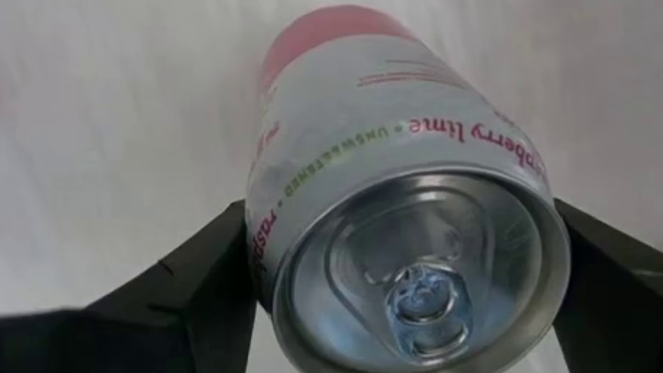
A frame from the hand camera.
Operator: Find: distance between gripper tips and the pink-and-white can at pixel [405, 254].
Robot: roughly 1.0in
